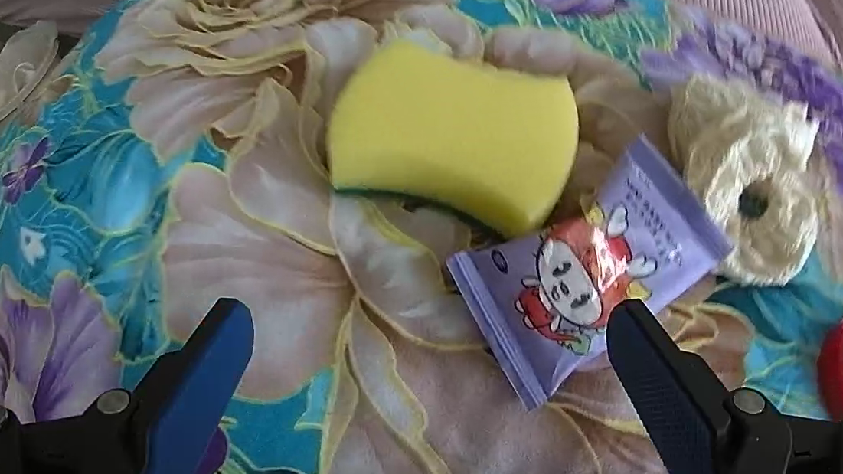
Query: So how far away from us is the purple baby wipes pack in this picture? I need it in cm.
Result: about 15.5 cm
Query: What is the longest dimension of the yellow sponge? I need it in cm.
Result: about 9.7 cm
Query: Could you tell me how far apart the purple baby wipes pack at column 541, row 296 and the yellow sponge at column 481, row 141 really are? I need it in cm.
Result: about 6.3 cm
